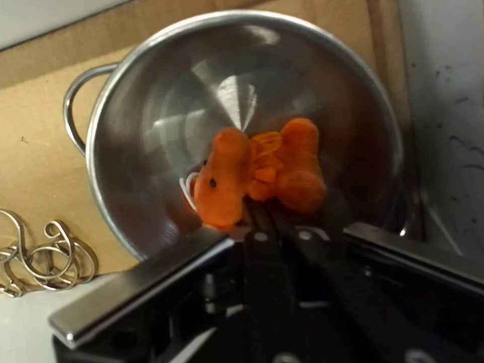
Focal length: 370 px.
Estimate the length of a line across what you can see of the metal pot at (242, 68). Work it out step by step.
Physical size ≈ 16.0 cm
Opposite edges: (78, 149), (391, 107)
Size in the image = sqrt((391 - 78)^2 + (149 - 107)^2) = 316 px
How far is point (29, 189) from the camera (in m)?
0.233
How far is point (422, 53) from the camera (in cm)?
13.7
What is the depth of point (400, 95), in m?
0.165
